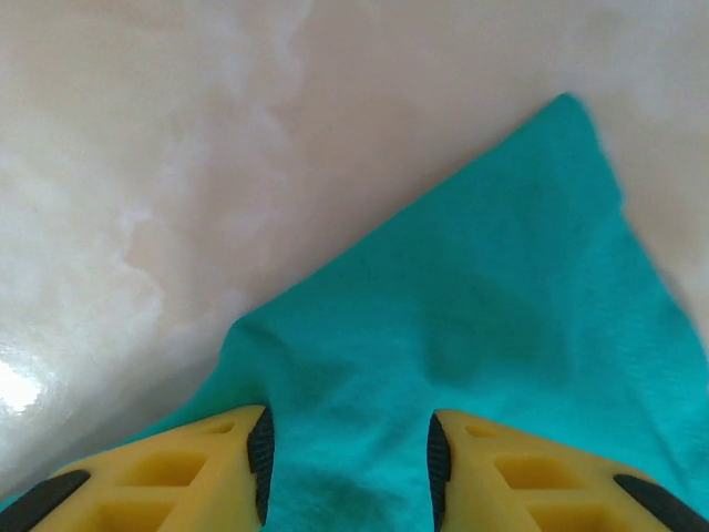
Along the viewing direction, how far away is the point at (647, 125)?
A) 0.196 meters
B) 0.101 meters

B)

Depth reading at the point at (331, 156)?
A) 0.191 meters
B) 0.093 meters

B)

distance camera the point at (350, 366)
A) 0.101 meters
B) 0.060 meters
C) 0.168 meters

A)

